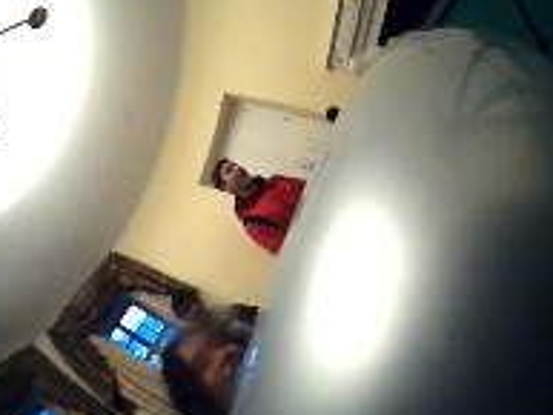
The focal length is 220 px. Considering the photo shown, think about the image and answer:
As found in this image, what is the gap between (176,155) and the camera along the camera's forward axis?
10.073ft

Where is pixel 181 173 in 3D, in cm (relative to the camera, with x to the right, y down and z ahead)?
(-134.9, -49.7, 301.1)

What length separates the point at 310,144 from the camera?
3.045m

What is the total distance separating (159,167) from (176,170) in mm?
340

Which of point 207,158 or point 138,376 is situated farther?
point 207,158

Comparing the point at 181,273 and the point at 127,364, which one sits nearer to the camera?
the point at 127,364

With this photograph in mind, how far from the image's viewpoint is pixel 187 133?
10.028ft

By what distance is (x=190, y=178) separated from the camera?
2.985 metres

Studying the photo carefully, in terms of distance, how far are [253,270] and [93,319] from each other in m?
2.046

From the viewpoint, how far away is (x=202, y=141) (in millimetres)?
3000

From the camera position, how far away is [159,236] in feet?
9.251

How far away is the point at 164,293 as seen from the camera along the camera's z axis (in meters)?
2.365

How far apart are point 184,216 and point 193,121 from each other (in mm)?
1402

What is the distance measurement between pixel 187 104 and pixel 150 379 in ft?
11.846

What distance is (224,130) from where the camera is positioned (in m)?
3.220

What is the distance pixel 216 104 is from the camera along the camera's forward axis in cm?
293.4

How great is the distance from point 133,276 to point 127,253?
533 mm

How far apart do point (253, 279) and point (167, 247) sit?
1.249 metres

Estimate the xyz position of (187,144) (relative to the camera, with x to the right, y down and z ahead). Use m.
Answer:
(-1.293, -0.927, 3.045)

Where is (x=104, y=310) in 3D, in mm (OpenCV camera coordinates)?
(-2033, 1215, 2036)
